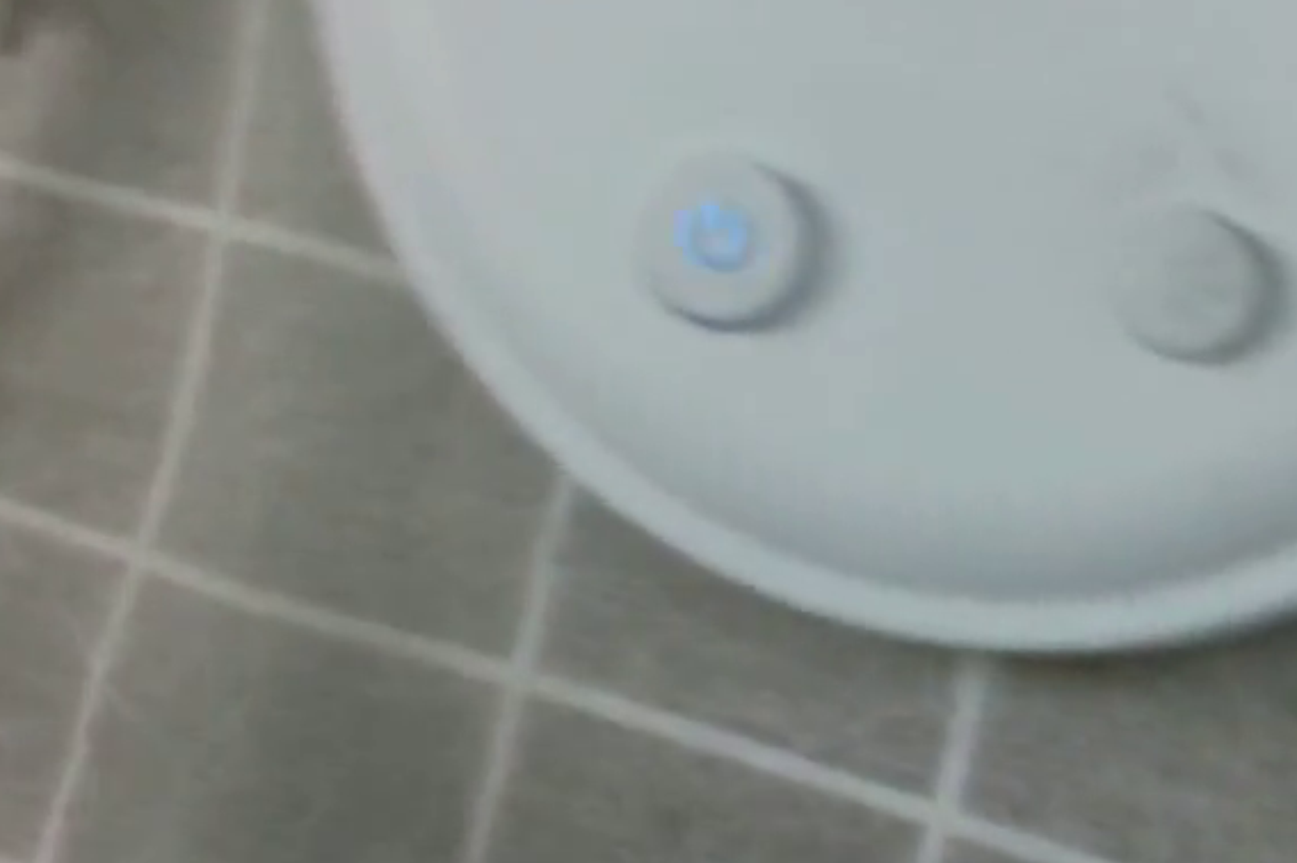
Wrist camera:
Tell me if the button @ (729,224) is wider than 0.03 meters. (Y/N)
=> N
